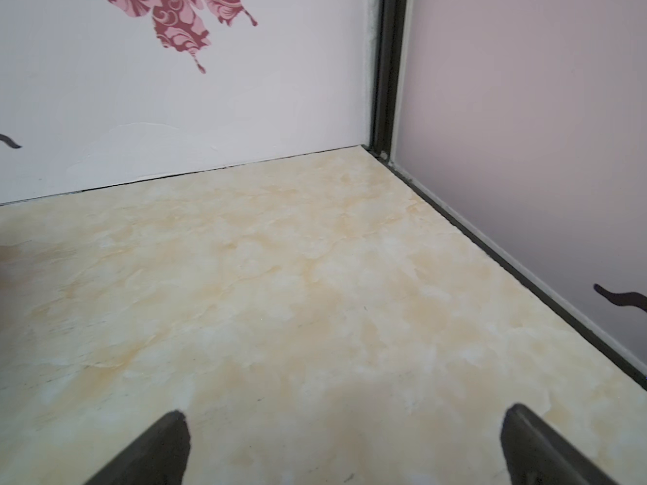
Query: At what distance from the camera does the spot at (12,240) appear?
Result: 13.6 inches.
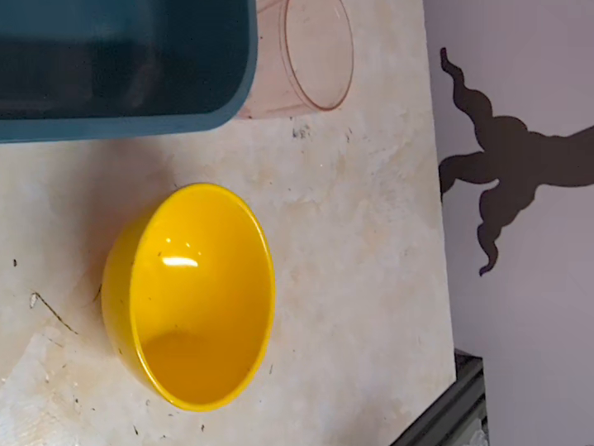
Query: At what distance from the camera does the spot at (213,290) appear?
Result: 13.3 inches.
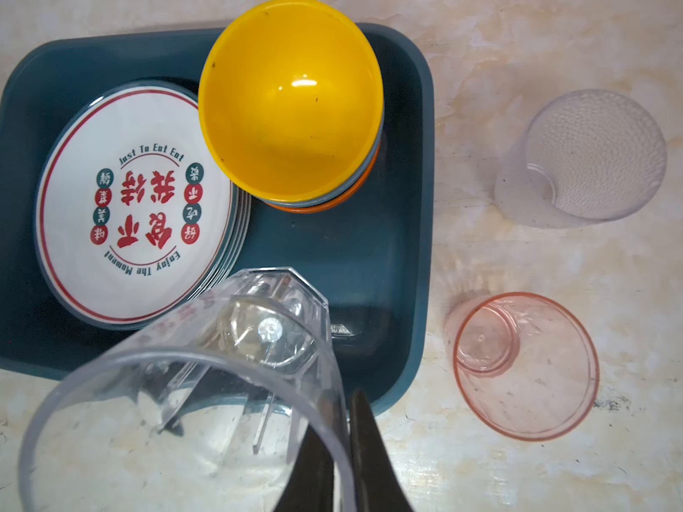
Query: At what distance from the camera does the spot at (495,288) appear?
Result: 9.3 inches.
